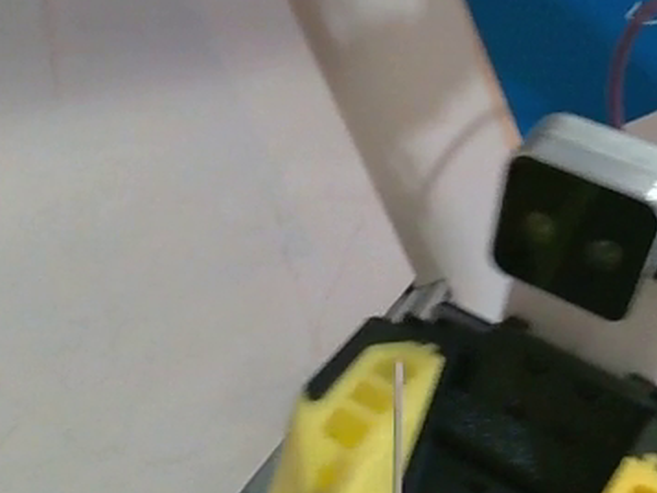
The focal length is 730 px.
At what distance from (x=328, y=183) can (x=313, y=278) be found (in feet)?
0.34

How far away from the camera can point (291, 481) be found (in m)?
0.17

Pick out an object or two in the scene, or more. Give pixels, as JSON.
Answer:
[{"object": "card", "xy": [396, 460]}]

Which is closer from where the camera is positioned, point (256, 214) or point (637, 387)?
point (637, 387)

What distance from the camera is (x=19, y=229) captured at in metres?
0.32

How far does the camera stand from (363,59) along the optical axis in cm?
70.7

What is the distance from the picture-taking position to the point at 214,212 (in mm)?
440

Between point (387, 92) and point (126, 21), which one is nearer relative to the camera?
point (126, 21)

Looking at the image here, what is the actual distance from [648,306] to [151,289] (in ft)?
0.83

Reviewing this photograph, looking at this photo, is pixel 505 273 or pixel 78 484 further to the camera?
pixel 78 484

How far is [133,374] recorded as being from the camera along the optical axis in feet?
1.12

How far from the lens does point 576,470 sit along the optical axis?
0.642ft

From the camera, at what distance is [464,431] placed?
21.1cm

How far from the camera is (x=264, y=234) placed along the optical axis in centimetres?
47.7

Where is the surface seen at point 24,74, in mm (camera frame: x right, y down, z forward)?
(-140, -79, 353)

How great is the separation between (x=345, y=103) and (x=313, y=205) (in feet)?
0.68

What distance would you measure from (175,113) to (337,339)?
187 millimetres

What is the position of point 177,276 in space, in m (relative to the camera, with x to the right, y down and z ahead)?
(-0.079, 0.017, 0.392)
